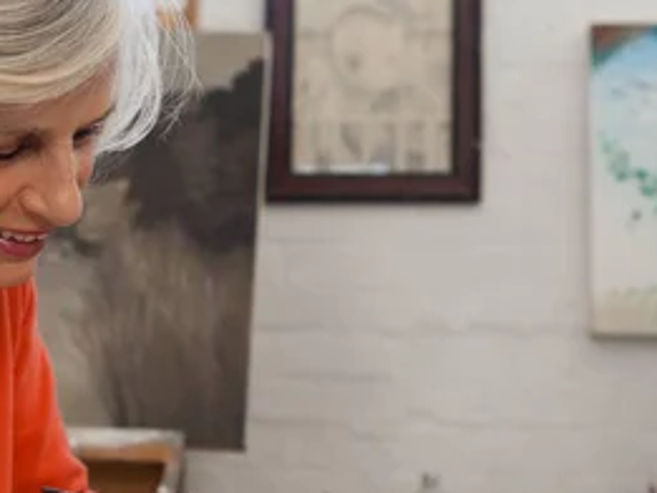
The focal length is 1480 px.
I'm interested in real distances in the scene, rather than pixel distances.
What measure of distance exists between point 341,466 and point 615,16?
48.5 inches

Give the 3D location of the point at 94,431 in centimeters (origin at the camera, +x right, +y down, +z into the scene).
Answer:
(-49, 39, 308)

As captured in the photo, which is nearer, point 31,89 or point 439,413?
point 31,89

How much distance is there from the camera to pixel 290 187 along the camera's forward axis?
3.51m

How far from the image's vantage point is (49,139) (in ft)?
4.23

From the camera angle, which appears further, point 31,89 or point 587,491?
point 587,491

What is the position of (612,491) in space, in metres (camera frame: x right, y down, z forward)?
(0.65, 0.57, 3.43)

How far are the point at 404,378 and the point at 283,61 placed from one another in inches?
31.6

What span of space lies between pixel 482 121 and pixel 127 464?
3.87 ft

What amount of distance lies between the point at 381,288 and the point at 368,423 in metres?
0.32

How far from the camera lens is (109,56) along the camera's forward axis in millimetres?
1282

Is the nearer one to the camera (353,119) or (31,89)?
(31,89)

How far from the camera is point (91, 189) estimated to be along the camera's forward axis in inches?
132

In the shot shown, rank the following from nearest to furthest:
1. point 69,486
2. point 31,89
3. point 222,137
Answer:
point 31,89, point 69,486, point 222,137

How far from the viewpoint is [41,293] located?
130 inches

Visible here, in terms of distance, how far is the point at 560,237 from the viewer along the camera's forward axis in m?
3.49

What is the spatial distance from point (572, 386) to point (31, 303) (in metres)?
2.12

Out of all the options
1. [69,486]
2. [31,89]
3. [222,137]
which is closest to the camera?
[31,89]

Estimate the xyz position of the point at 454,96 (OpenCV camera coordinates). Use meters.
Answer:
(0.29, -0.35, 3.52)

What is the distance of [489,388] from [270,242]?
618 millimetres

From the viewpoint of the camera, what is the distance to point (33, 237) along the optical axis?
1348 millimetres

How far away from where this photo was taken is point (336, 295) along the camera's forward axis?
3506 mm

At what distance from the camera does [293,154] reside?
11.6 feet
